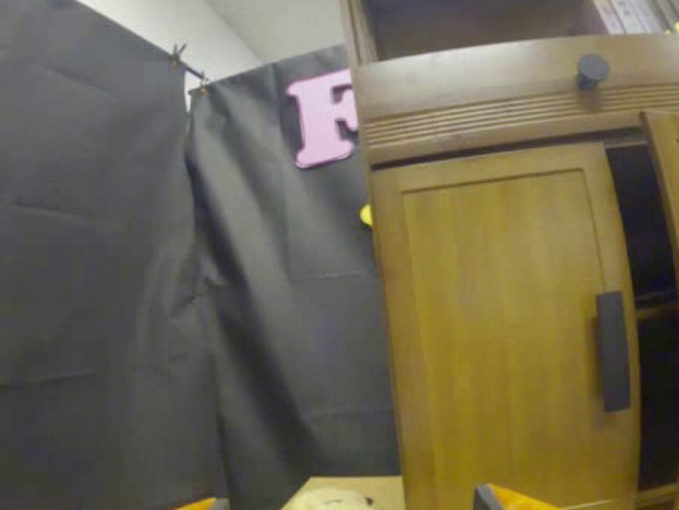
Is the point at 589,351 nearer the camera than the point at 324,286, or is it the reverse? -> point at 589,351
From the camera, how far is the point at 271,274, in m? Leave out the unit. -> 1.229
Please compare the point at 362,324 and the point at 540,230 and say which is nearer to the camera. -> point at 540,230
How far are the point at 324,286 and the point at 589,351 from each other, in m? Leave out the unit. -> 0.842
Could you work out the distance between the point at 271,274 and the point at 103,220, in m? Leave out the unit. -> 0.469
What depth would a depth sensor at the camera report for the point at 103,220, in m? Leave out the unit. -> 1.139
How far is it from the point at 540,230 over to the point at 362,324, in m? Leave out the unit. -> 0.777
